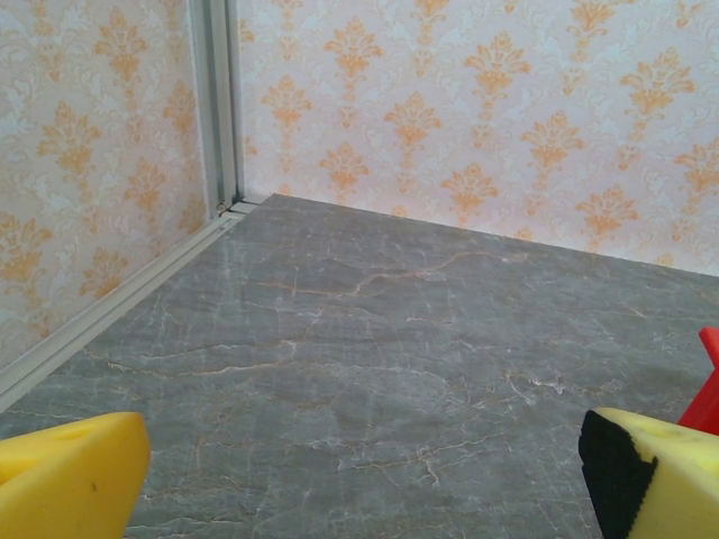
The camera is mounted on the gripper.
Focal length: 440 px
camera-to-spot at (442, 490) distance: 216 millimetres
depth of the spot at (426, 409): 260 millimetres
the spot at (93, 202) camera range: 374 millimetres
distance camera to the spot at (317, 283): 366 millimetres
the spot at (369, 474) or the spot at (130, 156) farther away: The spot at (130, 156)
